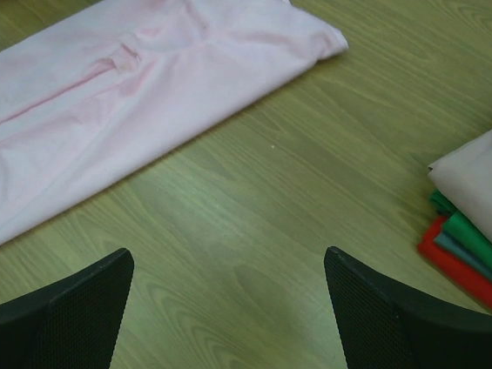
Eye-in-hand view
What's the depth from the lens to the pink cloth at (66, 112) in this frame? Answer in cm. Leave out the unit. 39.4
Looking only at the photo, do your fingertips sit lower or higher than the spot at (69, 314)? higher
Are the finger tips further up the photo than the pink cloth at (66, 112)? no
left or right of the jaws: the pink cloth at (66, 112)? left
